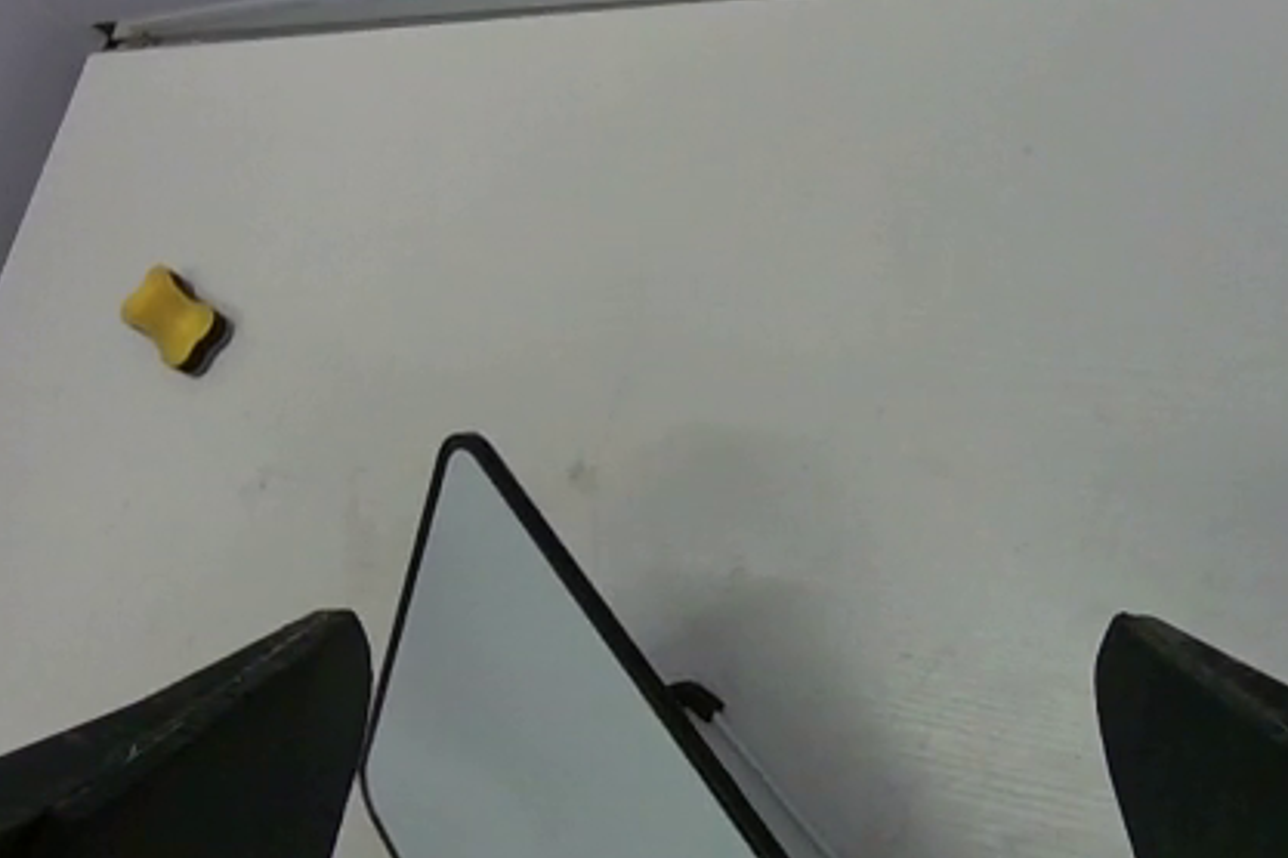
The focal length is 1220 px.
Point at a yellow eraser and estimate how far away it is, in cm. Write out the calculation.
Pixel: (171, 322)
Endpoints: (137, 288), (215, 358)
Apparent size = sqrt((215 - 137)**2 + (358 - 288)**2) = 105 px
Physical size ~ 6.0 cm
Distance from the camera = focal length * physical size / apparent size = 1220 * 6.0 / 105 = 69.7 cm
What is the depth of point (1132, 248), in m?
0.49
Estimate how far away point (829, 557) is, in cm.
49.7
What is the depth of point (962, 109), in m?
0.55
